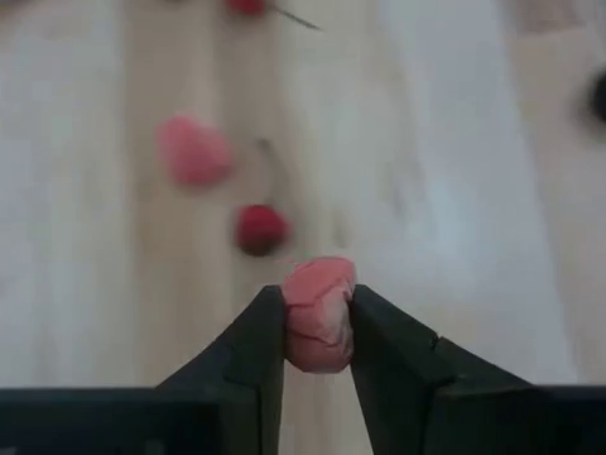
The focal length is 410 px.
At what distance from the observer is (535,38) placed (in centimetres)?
18.3

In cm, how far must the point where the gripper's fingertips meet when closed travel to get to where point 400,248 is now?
7.6

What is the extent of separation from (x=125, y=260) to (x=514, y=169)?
0.572 feet

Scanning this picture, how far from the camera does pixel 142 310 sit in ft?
0.587

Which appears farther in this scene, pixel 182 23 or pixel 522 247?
pixel 182 23

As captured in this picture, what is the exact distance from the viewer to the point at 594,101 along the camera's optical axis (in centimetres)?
17.5

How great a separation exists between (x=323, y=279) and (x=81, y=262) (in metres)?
0.138

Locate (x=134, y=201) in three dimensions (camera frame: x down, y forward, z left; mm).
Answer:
(-12, 187, 79)

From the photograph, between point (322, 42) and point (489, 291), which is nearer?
point (489, 291)

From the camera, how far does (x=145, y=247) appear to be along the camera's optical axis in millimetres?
183

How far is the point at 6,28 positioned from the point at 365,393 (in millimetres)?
252

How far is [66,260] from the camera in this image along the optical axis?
7.29 inches

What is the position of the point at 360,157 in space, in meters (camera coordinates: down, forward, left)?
(-0.031, 0.182, -0.025)

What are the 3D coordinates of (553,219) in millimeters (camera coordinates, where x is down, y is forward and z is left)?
(-3, 172, -101)

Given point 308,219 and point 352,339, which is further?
point 308,219

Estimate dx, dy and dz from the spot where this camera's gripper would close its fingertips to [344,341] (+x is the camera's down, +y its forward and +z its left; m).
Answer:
(0.007, -0.016, -0.006)

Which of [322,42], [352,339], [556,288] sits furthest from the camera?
[322,42]

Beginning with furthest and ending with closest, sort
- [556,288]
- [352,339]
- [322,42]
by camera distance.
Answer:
[322,42] → [556,288] → [352,339]

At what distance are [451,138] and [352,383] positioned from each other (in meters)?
0.111

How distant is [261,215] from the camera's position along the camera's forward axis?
0.538ft

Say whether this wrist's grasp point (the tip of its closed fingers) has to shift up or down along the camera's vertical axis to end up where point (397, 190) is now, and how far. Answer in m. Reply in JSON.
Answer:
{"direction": "up", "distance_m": 0.035}

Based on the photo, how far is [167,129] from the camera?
187 mm

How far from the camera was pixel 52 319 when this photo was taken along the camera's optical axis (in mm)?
181

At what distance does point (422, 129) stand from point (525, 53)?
0.055 m

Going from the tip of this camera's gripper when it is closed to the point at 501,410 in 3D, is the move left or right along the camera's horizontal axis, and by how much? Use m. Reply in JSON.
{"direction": "right", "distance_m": 0.018}

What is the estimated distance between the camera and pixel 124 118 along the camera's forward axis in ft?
0.634

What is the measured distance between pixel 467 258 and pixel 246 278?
9.3cm
